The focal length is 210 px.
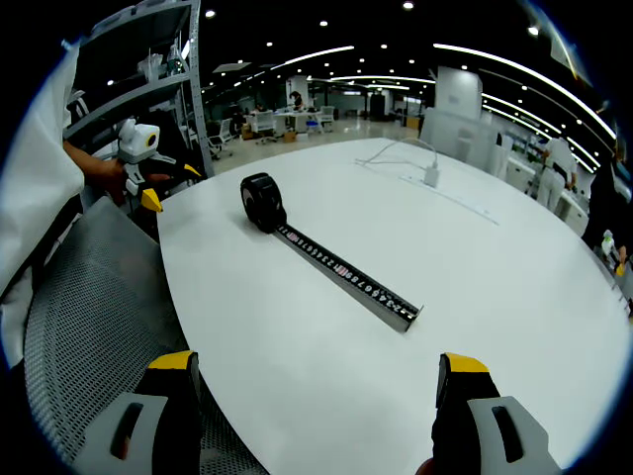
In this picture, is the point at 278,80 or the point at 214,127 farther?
the point at 278,80

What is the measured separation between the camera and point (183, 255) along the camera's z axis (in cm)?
30.2

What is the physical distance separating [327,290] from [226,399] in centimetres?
15.4

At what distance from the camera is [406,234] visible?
296 mm

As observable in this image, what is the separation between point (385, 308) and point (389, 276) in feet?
0.16

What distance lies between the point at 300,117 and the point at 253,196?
4.56 meters

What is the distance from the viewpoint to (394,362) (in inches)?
6.31

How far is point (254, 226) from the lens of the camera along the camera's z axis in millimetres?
352

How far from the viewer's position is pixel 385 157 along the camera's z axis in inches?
23.84

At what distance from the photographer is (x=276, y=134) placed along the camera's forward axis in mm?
4028

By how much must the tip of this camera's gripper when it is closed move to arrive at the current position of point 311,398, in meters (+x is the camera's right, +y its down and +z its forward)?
(-0.011, 0.058, 0.016)

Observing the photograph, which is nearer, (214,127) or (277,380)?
(277,380)

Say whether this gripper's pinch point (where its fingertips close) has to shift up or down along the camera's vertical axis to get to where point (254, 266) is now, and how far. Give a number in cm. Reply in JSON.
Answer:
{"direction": "up", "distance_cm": 4.1}

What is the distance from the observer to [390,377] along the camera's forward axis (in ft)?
0.49

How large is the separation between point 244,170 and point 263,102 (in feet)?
18.77

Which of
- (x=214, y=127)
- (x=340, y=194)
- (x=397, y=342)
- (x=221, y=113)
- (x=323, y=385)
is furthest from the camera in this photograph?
(x=221, y=113)

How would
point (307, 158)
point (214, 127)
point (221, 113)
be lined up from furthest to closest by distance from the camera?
point (221, 113) > point (214, 127) > point (307, 158)

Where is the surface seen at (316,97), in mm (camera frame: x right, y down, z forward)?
(-92, -4383, 4815)

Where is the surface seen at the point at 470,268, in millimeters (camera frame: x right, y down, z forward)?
(210, 24, 236)

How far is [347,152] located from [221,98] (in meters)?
5.71

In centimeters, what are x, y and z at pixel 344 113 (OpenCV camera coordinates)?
(73.0, -395.6, 505.4)

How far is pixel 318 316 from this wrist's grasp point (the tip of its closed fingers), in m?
0.08

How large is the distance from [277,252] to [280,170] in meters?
0.38

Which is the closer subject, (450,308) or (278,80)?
(450,308)

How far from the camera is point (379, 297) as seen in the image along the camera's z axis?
21.4cm

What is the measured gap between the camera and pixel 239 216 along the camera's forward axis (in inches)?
15.19

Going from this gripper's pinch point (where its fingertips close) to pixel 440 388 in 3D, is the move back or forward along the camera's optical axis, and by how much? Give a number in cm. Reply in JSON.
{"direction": "back", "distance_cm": 5.0}
